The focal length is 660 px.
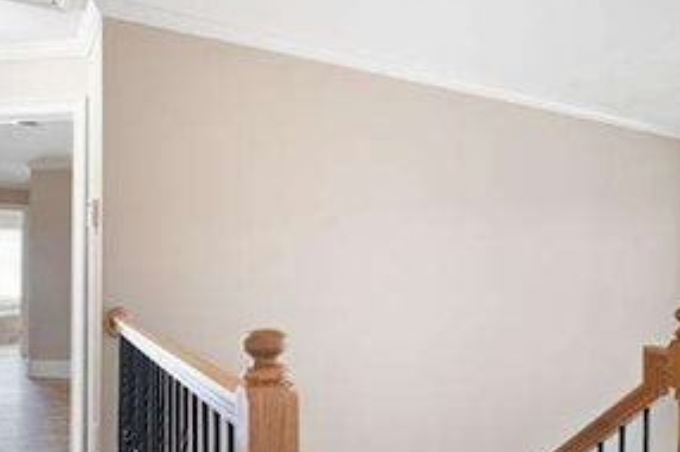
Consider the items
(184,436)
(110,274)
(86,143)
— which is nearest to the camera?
(184,436)

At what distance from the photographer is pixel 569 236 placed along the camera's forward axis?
4258mm

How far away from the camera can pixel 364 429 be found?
11.2 feet

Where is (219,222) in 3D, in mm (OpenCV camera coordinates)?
(-511, -5, 3123)

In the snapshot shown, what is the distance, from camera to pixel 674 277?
4715 mm

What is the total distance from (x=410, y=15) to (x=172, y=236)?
4.66 ft

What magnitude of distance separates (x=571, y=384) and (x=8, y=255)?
29.1ft

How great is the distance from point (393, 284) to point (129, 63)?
1.63m

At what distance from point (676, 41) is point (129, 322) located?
276cm

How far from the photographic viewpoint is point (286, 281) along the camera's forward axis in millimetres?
3279

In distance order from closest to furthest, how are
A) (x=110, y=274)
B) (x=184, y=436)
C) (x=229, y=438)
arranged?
(x=229, y=438) → (x=184, y=436) → (x=110, y=274)

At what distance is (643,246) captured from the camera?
459cm

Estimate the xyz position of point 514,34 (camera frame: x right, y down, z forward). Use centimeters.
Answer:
(85, -91, 310)

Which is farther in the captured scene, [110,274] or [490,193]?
[490,193]

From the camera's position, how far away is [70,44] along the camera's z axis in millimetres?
3615

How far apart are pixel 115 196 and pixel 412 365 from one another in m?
1.72

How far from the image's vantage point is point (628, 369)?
442cm

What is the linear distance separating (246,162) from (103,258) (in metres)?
0.74

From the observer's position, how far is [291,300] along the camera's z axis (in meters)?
3.29

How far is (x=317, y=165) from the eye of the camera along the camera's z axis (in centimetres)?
338

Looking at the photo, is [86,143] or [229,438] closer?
[229,438]

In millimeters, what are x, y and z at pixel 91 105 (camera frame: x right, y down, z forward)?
(-1103, -539, 3318)

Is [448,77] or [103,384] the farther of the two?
[448,77]
